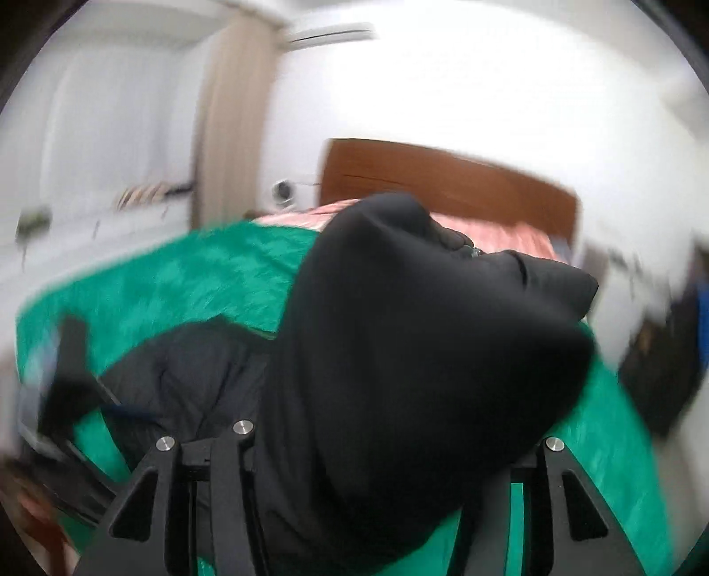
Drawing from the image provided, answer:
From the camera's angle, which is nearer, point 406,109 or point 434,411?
point 434,411

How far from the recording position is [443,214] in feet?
5.723

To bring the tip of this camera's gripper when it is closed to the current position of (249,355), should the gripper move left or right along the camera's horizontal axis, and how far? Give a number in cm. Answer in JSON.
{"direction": "left", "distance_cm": 13.8}

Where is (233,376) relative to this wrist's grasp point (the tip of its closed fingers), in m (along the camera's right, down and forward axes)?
(-0.150, 0.051, 0.158)

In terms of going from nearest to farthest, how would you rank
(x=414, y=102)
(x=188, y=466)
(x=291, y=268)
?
1. (x=188, y=466)
2. (x=291, y=268)
3. (x=414, y=102)

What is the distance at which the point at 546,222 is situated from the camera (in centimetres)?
148.6

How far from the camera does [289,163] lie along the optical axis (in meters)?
2.170

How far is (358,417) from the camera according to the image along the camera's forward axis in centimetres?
6.6

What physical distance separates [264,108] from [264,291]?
2.302 metres

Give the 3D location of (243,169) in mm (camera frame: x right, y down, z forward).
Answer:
(-1048, -1193, 2067)

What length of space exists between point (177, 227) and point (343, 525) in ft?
8.193

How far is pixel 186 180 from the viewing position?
181.8 centimetres

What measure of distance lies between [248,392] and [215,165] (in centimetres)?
221.9

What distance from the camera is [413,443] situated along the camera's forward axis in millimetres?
61

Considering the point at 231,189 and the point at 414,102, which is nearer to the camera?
the point at 414,102

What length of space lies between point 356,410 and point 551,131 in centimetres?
223.7

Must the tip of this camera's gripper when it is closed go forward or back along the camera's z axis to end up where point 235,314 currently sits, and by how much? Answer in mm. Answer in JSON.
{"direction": "forward", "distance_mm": 378}

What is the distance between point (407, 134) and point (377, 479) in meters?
2.151

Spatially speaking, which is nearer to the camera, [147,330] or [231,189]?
[147,330]

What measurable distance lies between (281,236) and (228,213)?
4.894ft

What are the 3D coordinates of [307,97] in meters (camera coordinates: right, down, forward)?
(-0.465, -1.816, 1.869)

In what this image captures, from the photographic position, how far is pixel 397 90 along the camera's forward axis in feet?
5.300

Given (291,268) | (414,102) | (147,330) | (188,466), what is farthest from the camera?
(414,102)

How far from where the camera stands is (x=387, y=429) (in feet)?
0.206

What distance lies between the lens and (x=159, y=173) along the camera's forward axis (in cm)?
185.1

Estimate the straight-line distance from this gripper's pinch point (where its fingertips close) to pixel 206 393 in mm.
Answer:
236

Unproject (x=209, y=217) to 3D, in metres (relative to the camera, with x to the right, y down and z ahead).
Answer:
(-1.270, -0.714, 1.962)
